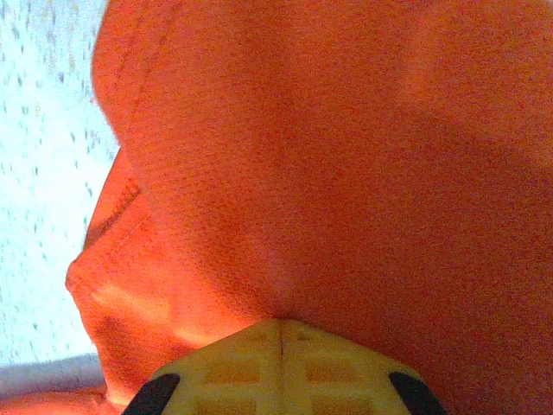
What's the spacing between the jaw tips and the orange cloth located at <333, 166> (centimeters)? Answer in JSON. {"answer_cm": 4.9}
